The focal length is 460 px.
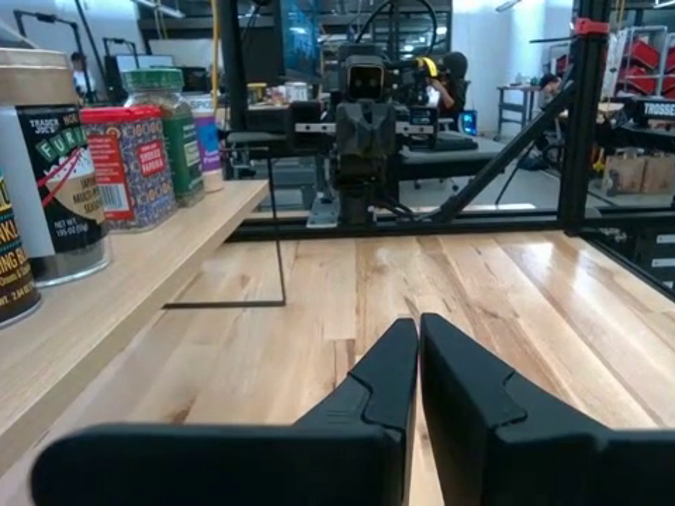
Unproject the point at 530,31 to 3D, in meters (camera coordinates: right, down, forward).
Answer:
(2.026, -2.323, 4.591)

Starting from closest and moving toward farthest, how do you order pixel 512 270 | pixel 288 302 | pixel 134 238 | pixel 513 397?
pixel 513 397, pixel 134 238, pixel 288 302, pixel 512 270

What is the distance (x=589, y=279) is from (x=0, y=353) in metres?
0.610

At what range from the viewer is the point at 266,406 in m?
0.381

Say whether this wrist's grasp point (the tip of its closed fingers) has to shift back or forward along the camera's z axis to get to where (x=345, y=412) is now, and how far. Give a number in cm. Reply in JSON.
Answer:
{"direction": "back", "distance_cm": 4.6}

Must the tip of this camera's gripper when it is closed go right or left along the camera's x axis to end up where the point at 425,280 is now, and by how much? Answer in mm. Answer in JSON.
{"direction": "right", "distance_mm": 98}

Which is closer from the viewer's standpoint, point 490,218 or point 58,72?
point 58,72

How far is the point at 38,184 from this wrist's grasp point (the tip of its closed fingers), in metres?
0.215

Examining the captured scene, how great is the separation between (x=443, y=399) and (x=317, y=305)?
1.580 ft

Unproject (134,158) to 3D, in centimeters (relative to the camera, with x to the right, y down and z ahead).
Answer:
(-14.1, -6.6, 33.2)

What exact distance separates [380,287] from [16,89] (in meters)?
0.440

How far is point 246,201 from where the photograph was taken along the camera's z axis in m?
0.429

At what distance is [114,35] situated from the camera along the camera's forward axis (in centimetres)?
419.9

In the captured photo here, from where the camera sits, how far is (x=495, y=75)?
4790 millimetres

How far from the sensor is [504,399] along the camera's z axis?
62 millimetres

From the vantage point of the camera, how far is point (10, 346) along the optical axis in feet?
0.647

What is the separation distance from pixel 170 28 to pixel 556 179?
4.429 metres

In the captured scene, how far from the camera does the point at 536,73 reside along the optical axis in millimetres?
4708

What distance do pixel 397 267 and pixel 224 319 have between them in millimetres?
252

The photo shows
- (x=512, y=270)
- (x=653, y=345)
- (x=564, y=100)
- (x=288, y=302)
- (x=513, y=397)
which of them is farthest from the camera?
(x=564, y=100)

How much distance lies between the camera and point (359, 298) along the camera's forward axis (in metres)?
0.566

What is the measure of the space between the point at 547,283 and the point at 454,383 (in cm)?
56.9

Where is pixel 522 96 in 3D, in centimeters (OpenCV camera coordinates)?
(199.1, -168.9, 473.2)

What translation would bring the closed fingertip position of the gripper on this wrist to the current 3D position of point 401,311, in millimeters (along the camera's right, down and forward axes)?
(55, 48, 422)

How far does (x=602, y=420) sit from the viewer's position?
1.097 ft

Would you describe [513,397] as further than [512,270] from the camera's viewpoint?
No

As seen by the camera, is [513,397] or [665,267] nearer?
[513,397]
